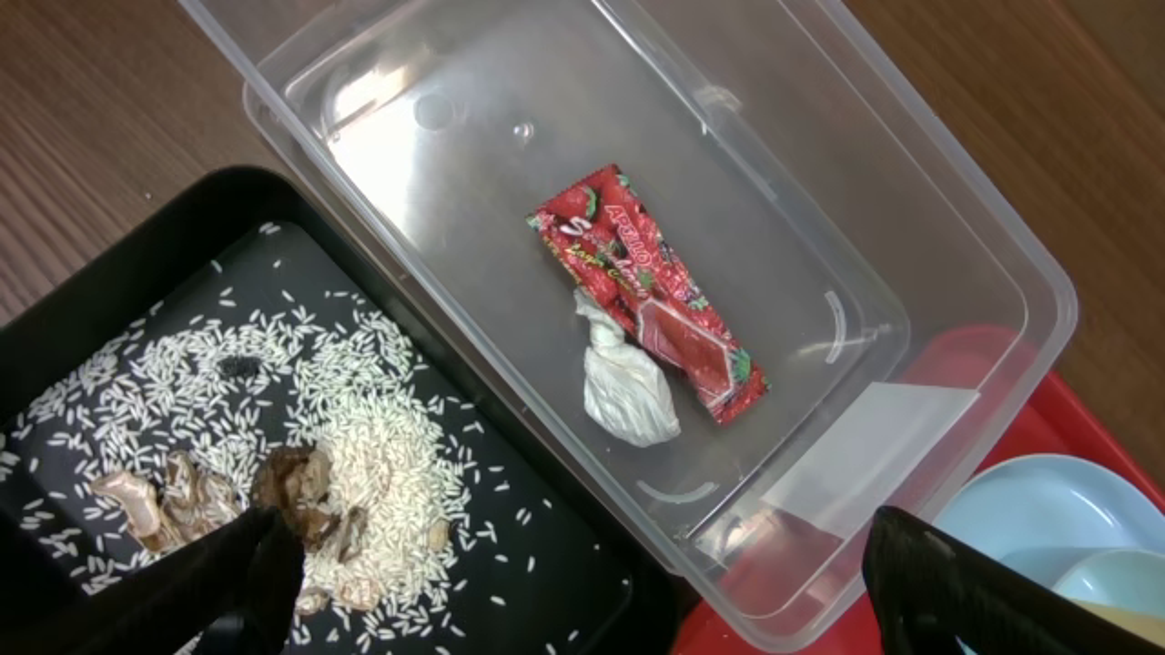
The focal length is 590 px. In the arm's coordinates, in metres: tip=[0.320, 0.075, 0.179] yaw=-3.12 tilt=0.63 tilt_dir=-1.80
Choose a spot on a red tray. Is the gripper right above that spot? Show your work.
Red tray: at (1058, 426)
Where the gripper would land: (510, 459)
Error right in the image ≈ 0.304 m
Error up in the image ≈ 0.018 m
Image right, in the arm's axes = (cos(yaw), sin(yaw)) = (cos(-3.12), sin(-3.12)) = (-1.000, -0.022)
Image up, in the arm's axes = (-sin(yaw), cos(yaw)) = (0.022, -1.000)
Move = error right × image right + error up × image up = 0.304 × (-1.000, -0.022) + 0.018 × (0.022, -1.000) = (-0.304, -0.025) m
Target = tip + move = (0.320, 0.075) + (-0.304, -0.025) = (0.016, 0.050) m
Distance to move = √((-0.304)² + (-0.025)²) = 0.305 m
Lined up (within 0.02 m)? 0.305 ≥ 0.02, so no
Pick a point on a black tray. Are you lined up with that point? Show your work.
Black tray: at (596, 588)
Where the gripper would land: (510, 459)
Error right in the image ≈ 0.042 m
Error up in the image ≈ -0.060 m
Image right, in the arm's axes = (cos(yaw), sin(yaw)) = (cos(-3.12), sin(-3.12)) = (-1.000, -0.022)
Image up, in the arm's axes = (-sin(yaw), cos(yaw)) = (0.022, -1.000)
Move = error right × image right + error up × image up = 0.042 × (-1.000, -0.022) + (-0.060) × (0.022, -1.000) = (-0.043, 0.059) m
Target = tip + move = (0.320, 0.075) + (-0.043, 0.059) = (0.277, 0.134) m
Distance to move = √((-0.043)² + 0.059²) = 0.073 m
Lined up (within 0.02 m)? 0.073 ≥ 0.02, so no
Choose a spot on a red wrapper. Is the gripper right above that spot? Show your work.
Red wrapper: at (596, 226)
Where the gripper would land: (510, 459)
Error right in the image ≈ 0.035 m
Error up in the image ≈ 0.109 m
Image right, in the arm's axes = (cos(yaw), sin(yaw)) = (cos(-3.12), sin(-3.12)) = (-1.000, -0.022)
Image up, in the arm's axes = (-sin(yaw), cos(yaw)) = (0.022, -1.000)
Move = error right × image right + error up × image up = 0.035 × (-1.000, -0.022) + 0.109 × (0.022, -1.000) = (-0.033, -0.110) m
Target = tip + move = (0.320, 0.075) + (-0.033, -0.110) = (0.287, -0.035) m
Distance to move = √((-0.033)² + (-0.110)²) = 0.115 m
Lined up (within 0.02 m)? 0.115 ≥ 0.02, so no
